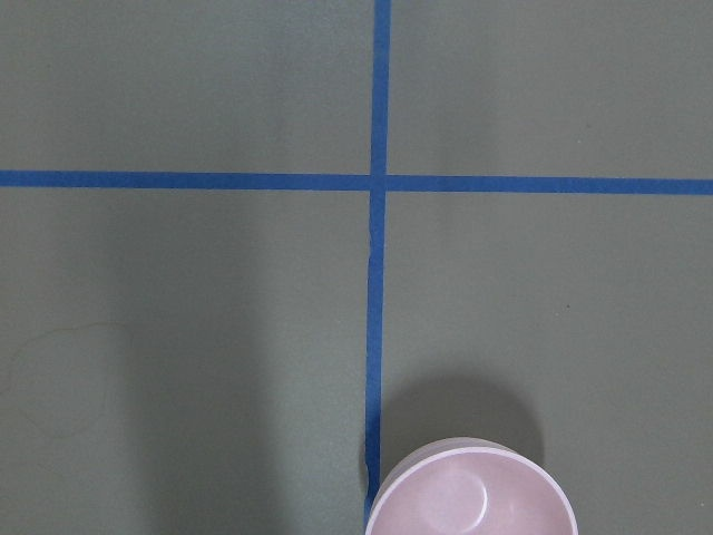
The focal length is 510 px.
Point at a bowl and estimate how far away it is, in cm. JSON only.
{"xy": [459, 485], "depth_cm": 33.4}
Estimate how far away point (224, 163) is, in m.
0.318
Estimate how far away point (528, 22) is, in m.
0.320
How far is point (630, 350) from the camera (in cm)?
34.0
